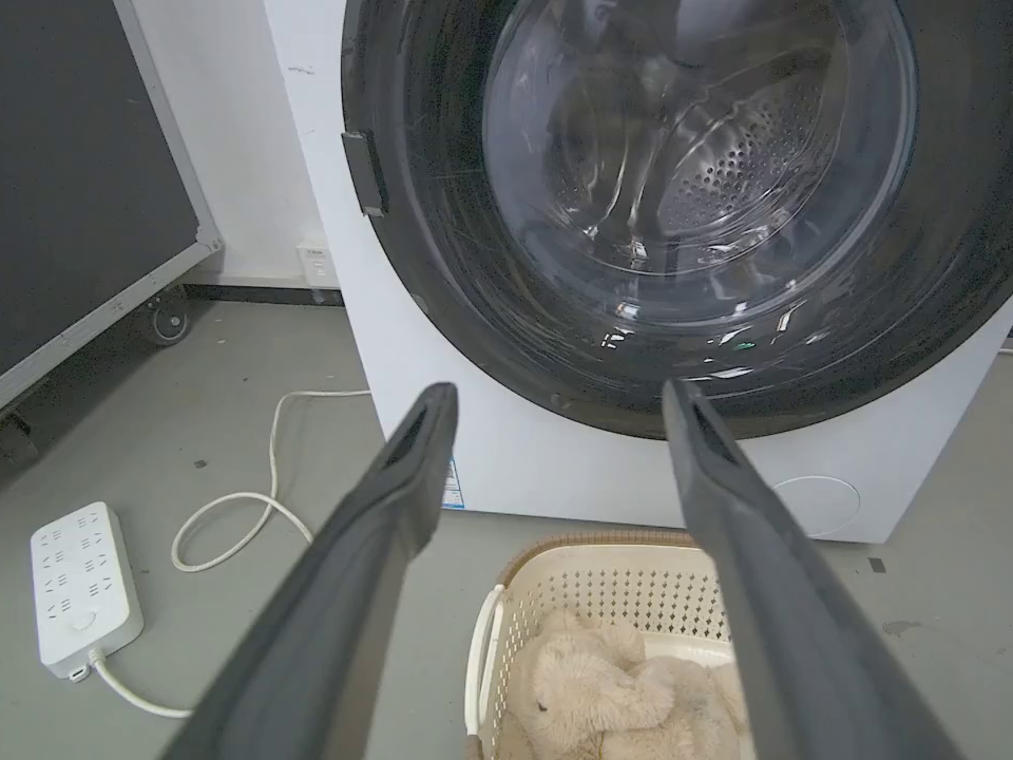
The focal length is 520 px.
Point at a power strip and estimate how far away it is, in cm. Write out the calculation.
Position in the image: (88, 613)
Edges: (34, 604), (132, 580)
Span in pixels = sqrt((132 - 34)^2 + (604 - 580)^2) = 101 px
True span ≈ 11.1 cm
Depth = focal length * true span / span in pixels = 520 * 11.1 / 101 = 57.1 cm
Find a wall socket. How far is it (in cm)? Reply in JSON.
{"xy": [312, 254], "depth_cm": 109.4}
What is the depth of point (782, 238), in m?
0.444
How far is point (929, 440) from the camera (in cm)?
51.4
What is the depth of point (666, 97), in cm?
38.9
